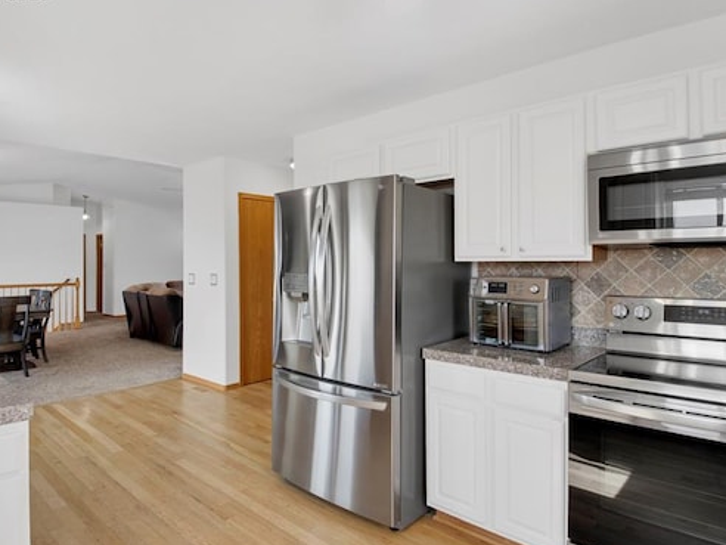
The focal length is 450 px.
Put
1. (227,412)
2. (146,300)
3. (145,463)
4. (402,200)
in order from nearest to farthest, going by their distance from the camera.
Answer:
1. (402,200)
2. (145,463)
3. (227,412)
4. (146,300)

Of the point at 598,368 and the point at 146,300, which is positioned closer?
the point at 598,368

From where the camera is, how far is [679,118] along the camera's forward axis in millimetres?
2038

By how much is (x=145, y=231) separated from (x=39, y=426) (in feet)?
25.5

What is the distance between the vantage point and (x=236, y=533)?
7.58 feet

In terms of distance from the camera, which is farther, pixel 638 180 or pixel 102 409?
pixel 102 409

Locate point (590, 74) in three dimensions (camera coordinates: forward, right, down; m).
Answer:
(2.44, 1.21, -1.06)

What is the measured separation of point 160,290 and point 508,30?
6901 millimetres

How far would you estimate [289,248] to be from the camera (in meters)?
2.80

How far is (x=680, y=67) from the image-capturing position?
220 cm

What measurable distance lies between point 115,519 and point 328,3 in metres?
2.81

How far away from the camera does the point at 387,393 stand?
7.73 ft

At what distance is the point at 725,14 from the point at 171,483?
384cm

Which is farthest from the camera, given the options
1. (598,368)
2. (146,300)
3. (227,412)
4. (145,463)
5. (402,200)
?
(146,300)

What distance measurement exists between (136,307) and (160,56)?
20.2 ft

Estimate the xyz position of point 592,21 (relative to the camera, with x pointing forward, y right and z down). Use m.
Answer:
(2.13, 1.07, -1.17)

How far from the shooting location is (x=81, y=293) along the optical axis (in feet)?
31.7

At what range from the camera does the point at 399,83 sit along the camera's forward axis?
2.79 m

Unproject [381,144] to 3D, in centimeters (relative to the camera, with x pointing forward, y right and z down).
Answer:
(306, 12, -88)

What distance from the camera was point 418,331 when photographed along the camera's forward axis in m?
2.48

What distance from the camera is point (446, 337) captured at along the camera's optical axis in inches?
106

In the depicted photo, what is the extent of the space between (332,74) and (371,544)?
2.57 metres

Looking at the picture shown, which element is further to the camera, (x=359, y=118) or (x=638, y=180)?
(x=359, y=118)
